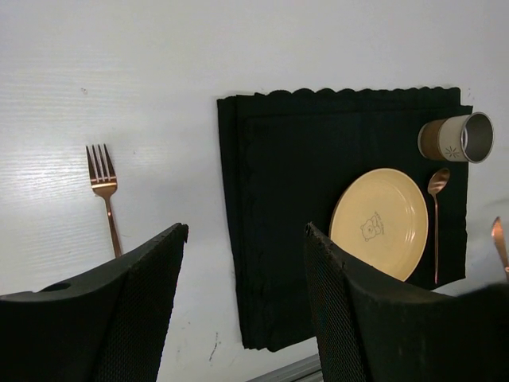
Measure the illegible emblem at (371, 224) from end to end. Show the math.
Real size: about 3.4 cm
Edge pixels: (368, 218), (376, 236)
Size in pixels = sqrt((376 - 368)^2 + (236 - 218)^2) = 20 px
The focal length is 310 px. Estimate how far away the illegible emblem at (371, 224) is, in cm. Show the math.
Depth = focal length * real size / size in pixels = 310 * 3.4 / 20 = 52.7 cm
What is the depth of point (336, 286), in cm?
9.0
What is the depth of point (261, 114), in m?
0.415
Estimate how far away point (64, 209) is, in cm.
34.1
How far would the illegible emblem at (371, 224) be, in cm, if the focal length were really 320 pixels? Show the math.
Depth = focal length * real size / size in pixels = 320 * 3.4 / 20 = 54.4 cm
